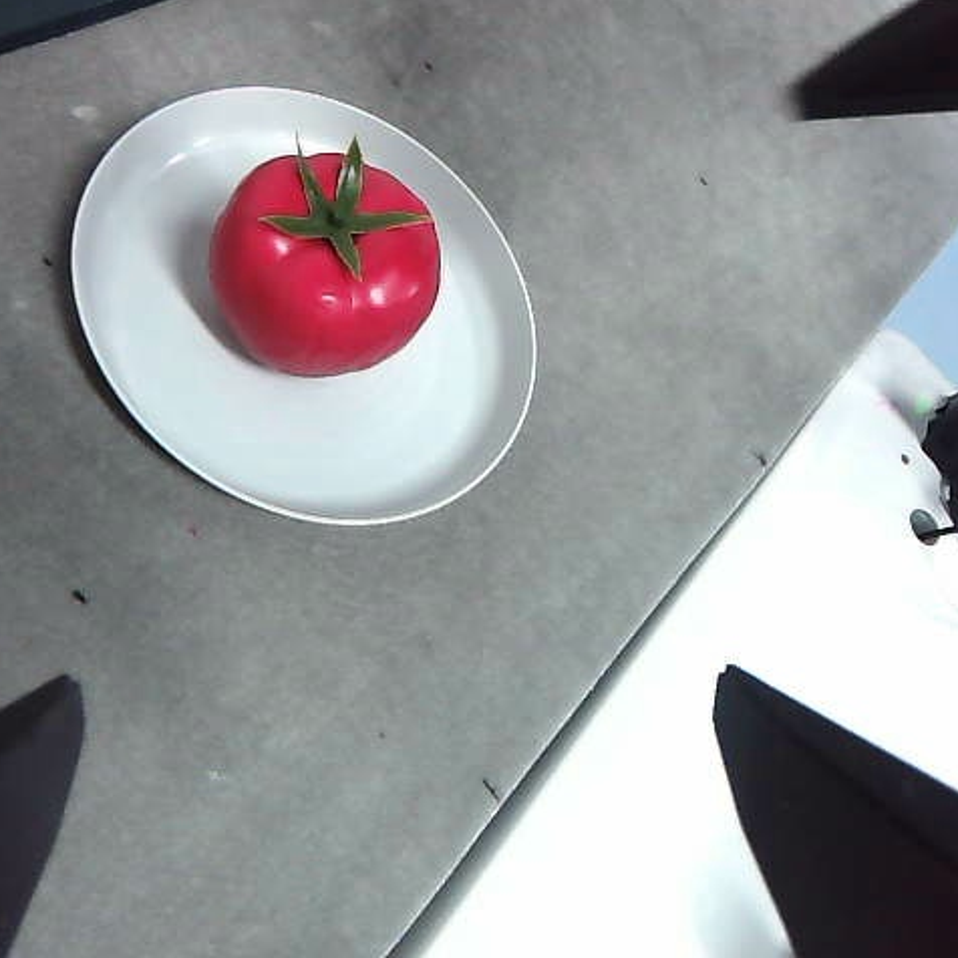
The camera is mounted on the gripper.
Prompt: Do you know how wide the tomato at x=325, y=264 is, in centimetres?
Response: Close to 7.9 centimetres.

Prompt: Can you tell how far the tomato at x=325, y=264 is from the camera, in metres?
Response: Looks like 0.303 metres.

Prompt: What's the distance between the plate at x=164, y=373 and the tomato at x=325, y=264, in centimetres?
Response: Around 7.2 centimetres, point to point.

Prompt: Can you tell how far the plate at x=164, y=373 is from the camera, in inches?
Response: The plate at x=164, y=373 sits about 12.9 inches away.

